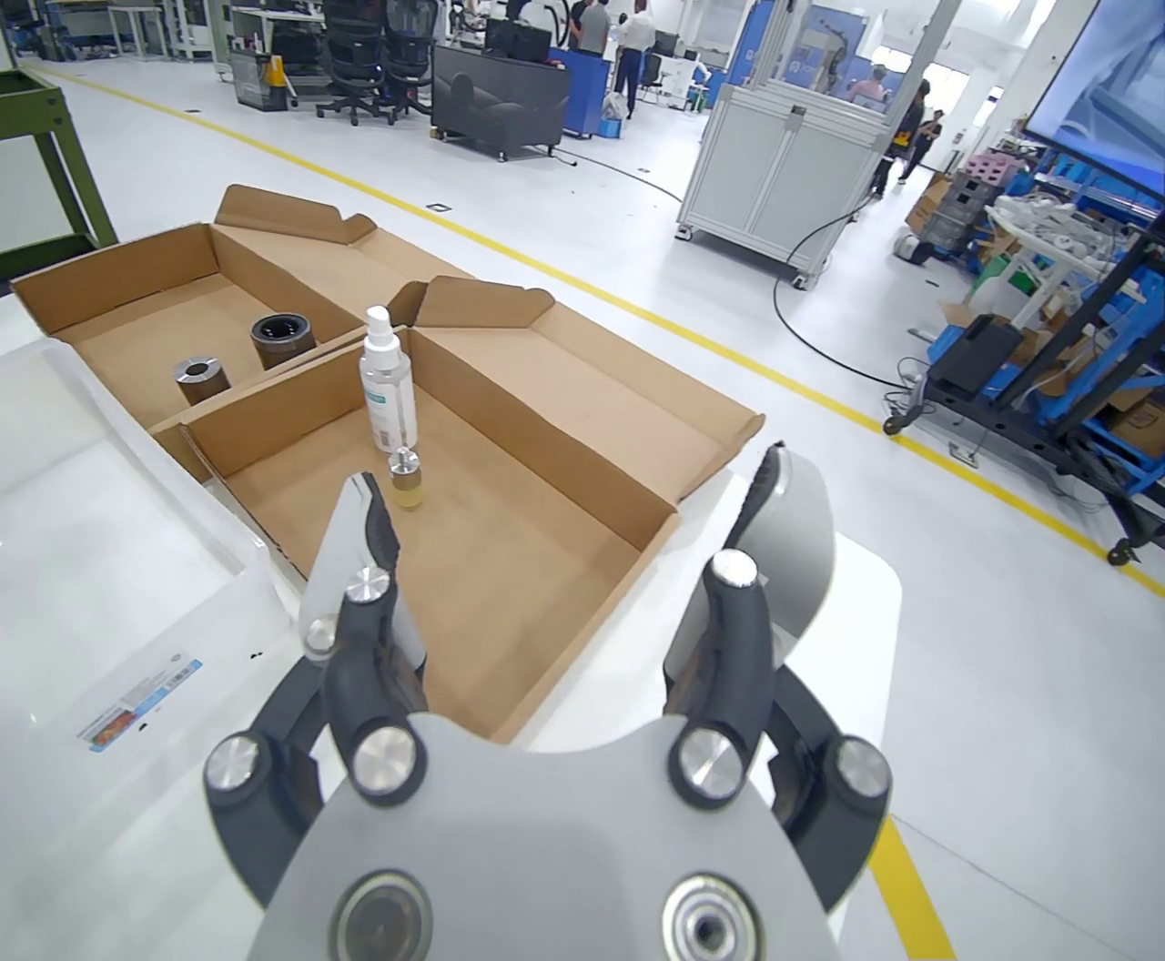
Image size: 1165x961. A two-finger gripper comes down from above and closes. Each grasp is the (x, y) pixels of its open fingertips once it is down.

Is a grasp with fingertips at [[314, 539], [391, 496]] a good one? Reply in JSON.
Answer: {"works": false, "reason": "misses"}

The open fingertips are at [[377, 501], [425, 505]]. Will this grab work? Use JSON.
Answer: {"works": false, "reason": "misses"}

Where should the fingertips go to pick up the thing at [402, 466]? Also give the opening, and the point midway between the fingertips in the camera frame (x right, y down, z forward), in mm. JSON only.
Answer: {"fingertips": [[374, 484], [438, 475]], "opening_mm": 50, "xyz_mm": [-132, 15, 360]}

